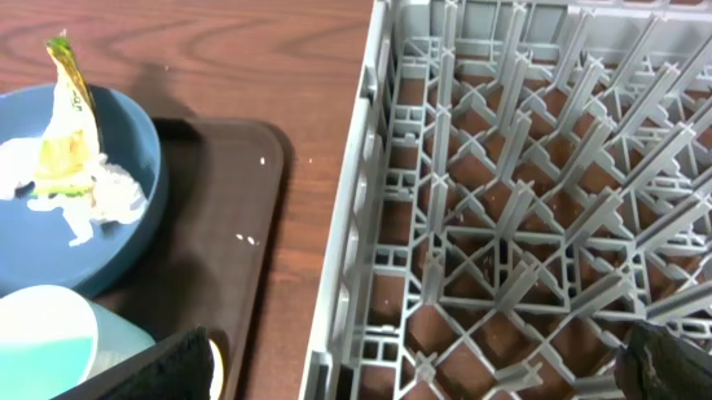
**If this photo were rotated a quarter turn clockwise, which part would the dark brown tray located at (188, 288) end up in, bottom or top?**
top

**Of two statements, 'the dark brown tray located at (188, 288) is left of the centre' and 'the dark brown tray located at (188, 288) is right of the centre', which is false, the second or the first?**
the second

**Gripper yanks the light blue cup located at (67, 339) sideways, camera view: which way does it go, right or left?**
right

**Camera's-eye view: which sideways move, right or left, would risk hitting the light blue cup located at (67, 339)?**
left

